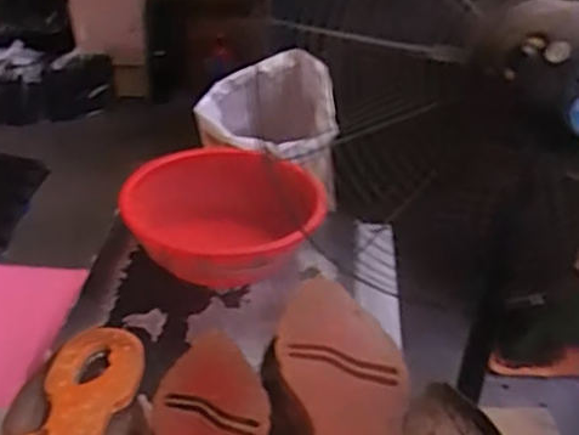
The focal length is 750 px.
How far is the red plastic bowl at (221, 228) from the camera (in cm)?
157.1
